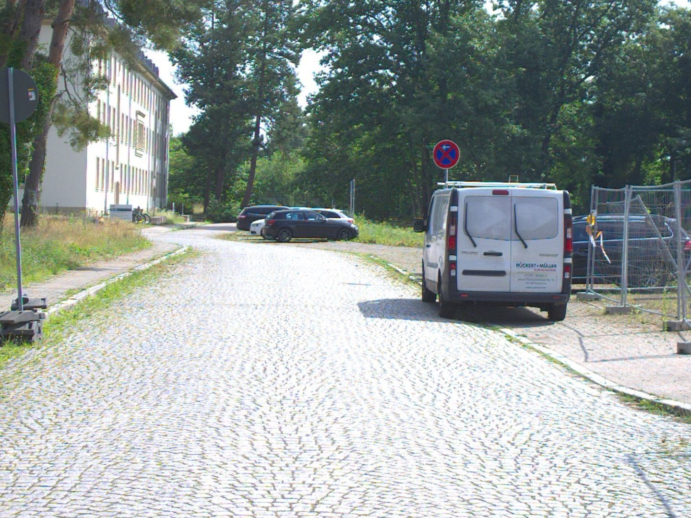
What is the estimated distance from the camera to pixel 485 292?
922 inches

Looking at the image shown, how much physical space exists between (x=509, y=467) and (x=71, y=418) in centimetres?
334

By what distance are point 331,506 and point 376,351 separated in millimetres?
8629

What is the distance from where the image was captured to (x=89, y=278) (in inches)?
1167

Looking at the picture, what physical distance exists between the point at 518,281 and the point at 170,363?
901 centimetres

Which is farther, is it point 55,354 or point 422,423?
point 55,354

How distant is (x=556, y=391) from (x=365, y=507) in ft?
21.0

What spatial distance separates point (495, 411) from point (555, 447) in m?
1.74

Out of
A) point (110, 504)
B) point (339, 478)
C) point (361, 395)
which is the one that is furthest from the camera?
point (361, 395)

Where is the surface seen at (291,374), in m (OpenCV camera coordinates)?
(-0.48, 1.03, 14.75)

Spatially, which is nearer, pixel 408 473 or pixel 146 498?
pixel 146 498

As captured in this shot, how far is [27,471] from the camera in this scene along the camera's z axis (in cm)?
933

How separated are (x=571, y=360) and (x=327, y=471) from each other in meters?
8.74

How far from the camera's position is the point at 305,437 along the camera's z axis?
10830 mm

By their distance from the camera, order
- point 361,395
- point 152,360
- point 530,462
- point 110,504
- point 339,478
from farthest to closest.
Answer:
point 152,360, point 361,395, point 530,462, point 339,478, point 110,504

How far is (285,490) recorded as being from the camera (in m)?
8.84

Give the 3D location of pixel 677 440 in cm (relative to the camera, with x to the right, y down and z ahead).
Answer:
(235, 128, 1173)

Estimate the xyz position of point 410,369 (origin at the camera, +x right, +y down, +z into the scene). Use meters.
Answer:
(0.62, 1.04, 15.64)

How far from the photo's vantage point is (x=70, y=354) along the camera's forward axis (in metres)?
16.3

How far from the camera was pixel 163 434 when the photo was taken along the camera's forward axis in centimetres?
1088

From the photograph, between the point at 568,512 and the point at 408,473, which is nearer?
the point at 568,512

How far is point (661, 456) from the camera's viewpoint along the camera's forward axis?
10850 mm

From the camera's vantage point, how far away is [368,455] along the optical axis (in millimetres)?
10279
